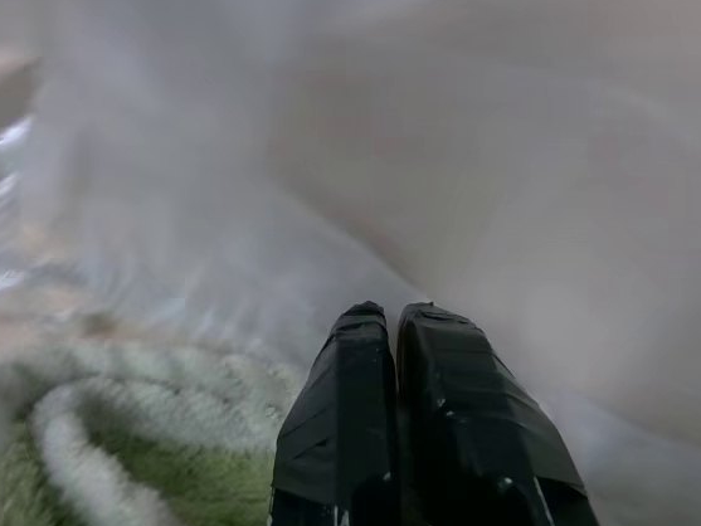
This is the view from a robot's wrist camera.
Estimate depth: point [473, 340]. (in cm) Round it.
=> around 7 cm
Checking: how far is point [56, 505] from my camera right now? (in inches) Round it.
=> around 3 in
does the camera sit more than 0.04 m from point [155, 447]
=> yes
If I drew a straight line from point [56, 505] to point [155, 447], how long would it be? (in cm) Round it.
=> around 2 cm
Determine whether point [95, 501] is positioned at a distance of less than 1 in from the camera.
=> no
